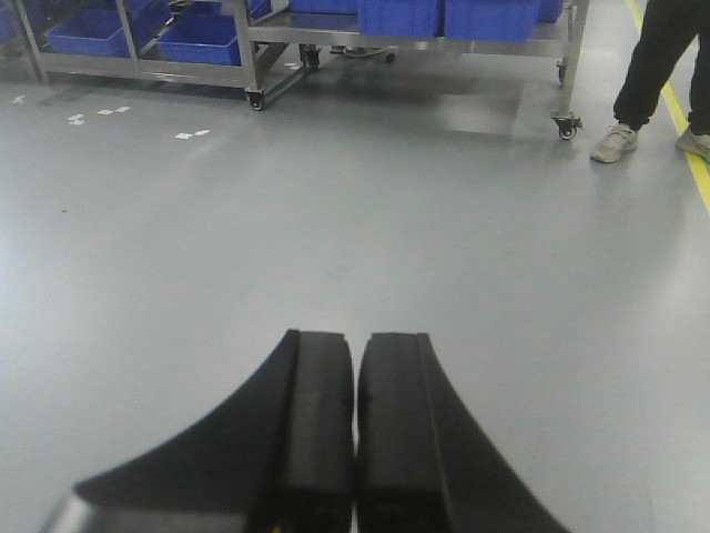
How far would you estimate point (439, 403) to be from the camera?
0.095 metres

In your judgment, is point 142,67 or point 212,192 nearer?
point 212,192

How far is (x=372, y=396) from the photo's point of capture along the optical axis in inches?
3.87

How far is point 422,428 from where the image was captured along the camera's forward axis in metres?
0.090

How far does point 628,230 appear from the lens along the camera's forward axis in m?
1.706

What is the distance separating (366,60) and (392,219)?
5.944 ft

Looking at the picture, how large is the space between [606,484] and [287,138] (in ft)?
5.880

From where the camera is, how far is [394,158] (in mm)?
2198

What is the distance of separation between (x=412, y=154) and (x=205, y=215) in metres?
0.867

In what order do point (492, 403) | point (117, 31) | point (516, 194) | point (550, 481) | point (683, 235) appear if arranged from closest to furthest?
point (550, 481) < point (492, 403) < point (683, 235) < point (516, 194) < point (117, 31)

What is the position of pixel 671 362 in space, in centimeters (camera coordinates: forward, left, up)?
(125.8, -76.3, -27.7)

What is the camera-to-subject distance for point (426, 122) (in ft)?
8.175

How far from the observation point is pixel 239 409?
0.092 metres

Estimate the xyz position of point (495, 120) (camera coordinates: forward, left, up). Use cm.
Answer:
(247.7, -70.8, 54.6)

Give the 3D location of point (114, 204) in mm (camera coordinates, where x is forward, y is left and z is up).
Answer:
(1940, 785, 129)

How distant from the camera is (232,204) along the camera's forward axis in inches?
75.79

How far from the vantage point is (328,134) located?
7.887 feet

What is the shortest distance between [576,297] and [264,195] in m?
1.076

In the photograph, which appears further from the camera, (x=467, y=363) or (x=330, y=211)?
(x=330, y=211)

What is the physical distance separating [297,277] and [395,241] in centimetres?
33.7

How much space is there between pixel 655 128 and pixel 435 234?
129.5cm

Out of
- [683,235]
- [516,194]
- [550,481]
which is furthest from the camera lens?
[516,194]
